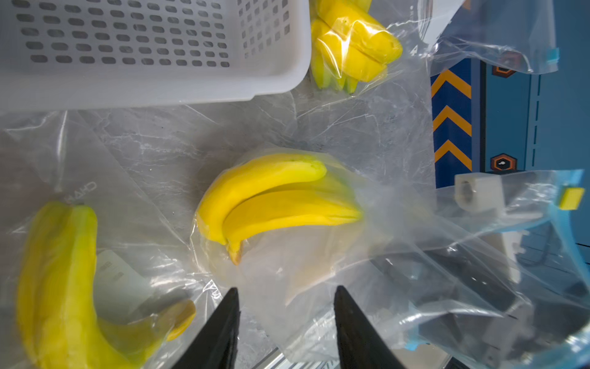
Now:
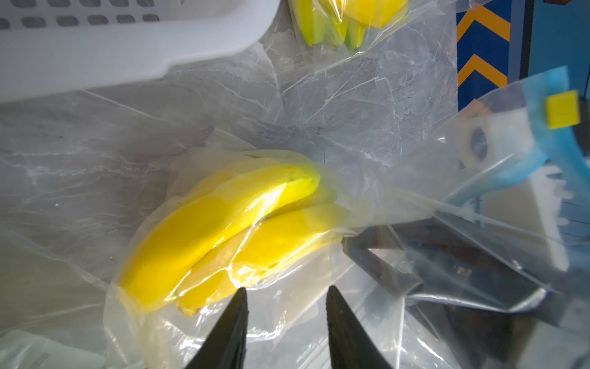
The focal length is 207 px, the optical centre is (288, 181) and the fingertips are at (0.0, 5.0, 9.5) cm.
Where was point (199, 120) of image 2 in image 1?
[242, 128]
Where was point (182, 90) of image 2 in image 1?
[234, 108]
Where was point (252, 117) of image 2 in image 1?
[276, 131]
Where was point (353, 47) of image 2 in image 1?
[349, 92]
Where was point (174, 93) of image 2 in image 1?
[229, 109]
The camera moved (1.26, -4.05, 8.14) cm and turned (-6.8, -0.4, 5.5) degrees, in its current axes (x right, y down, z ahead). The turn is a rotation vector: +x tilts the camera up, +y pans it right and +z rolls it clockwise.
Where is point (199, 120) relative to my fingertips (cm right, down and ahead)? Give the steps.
Match in image 1: (242, 128)
Lens distortion: small
With the camera's turn undone = (242, 128) rotated by (6.8, 0.4, -5.5) degrees = (236, 106)
Disparity in x = 236 − 199 = 37 px
Pixels from centre = 236 − 288 = -52 px
Depth = (focal length × move right − pixels from centre × move ahead) / disparity = (207 × 1.26 − (-52) × 8.14) / 37 = (260.82 − (-423.28)) / 37 = 684.1 / 37 = 18.5 cm
Right of the camera ≈ -7.9 cm
Down from the camera ≈ -5.1 cm
Offset = (right, down, depth) − fingertips = (-7.9, -5.1, 18.5) − (0.0, 5.0, 9.5) = (-7.9, -10.1, 9.0) cm
Would the fingertips close on that exact spot? no
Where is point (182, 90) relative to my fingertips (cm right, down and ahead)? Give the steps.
Match in image 1: (234, 108)
Lens distortion: small
With the camera's turn undone = (234, 108) rotated by (6.8, 0.4, -5.5) degrees = (225, 85)
Disparity in x = 225 − 182 = 43 px
Pixels from centre = 225 − 288 = -63 px
Depth = (focal length × move right − pixels from centre × move ahead) / disparity = (207 × 1.26 − (-63) × 8.14) / 43 = (260.82 − (-512.82)) / 43 = 773.64 / 43 = 18.0 cm
Right of the camera ≈ -9.3 cm
Down from the camera ≈ -7.4 cm
Offset = (right, down, depth) − fingertips = (-9.3, -7.4, 18.0) − (0.0, 5.0, 9.5) = (-9.3, -12.4, 8.5) cm
Would the fingertips close on that exact spot? no
